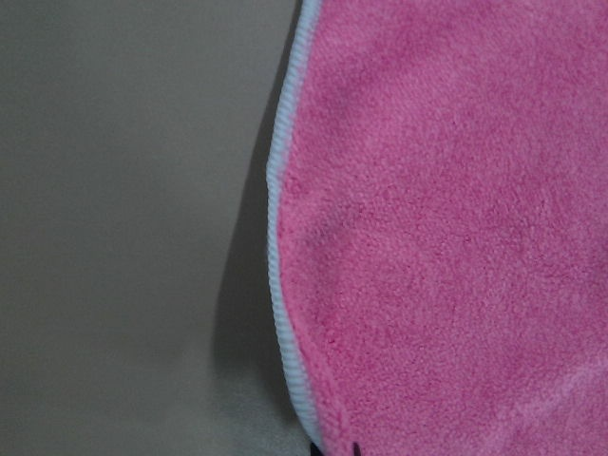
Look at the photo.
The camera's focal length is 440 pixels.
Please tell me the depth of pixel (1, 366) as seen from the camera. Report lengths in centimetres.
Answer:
Around 14.5 centimetres.
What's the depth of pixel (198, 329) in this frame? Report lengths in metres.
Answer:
Around 0.159 metres.
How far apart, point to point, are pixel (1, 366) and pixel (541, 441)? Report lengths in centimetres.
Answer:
Around 20.6 centimetres.
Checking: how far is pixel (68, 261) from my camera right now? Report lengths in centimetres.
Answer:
Around 14.7 centimetres.
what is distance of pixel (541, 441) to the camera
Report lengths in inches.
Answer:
Around 7.1 inches.
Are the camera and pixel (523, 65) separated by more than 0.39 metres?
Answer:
No.
